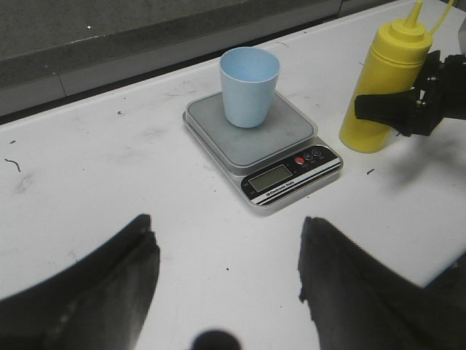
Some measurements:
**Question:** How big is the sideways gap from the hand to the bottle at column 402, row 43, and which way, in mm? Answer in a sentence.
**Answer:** The TCP must translate sideways to align with the bottle at column 402, row 43, by 190 millimetres to the right.

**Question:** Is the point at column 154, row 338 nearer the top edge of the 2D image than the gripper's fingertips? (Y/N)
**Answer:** N.

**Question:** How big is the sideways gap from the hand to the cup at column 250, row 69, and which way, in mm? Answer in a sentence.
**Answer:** The TCP must translate sideways to align with the cup at column 250, row 69, by 27 millimetres to the right.

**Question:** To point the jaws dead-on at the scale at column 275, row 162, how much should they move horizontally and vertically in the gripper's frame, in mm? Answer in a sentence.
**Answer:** It's 59 millimetres to the right and 91 millimetres down in the gripper's frame.

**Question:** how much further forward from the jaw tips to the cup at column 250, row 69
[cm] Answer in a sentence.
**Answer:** Projected onto the approach axis, the distance from the fingertips to the cup at column 250, row 69 comes to 37.9 centimetres.

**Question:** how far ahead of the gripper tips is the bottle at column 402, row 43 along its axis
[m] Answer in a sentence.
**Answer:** The forward distance from the fingertips along the tool axis to the bottle at column 402, row 43 is 0.316 metres.

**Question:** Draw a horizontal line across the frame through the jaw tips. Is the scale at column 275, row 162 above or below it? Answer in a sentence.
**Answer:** In the frame, the scale at column 275, row 162 is above the jaw tips.

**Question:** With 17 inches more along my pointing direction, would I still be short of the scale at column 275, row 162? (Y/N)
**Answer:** N

